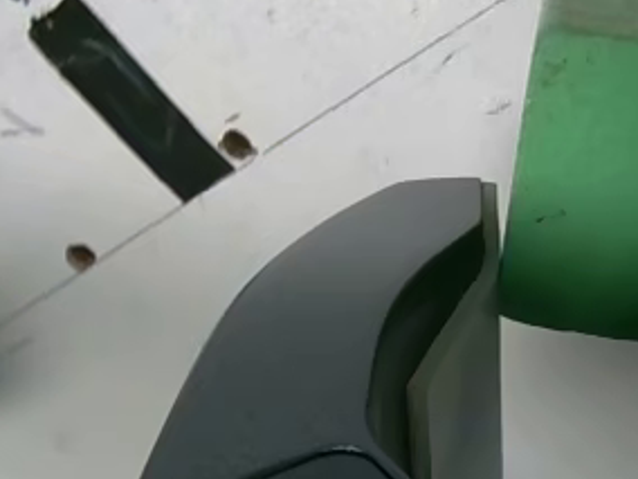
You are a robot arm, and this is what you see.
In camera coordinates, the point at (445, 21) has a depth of 0.198 meters.
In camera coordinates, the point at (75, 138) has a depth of 0.245 meters.
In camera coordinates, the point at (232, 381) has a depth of 0.087 meters.
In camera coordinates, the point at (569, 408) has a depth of 0.245 meters.
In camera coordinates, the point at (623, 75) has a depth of 0.091 meters.
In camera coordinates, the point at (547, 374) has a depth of 0.241 meters.
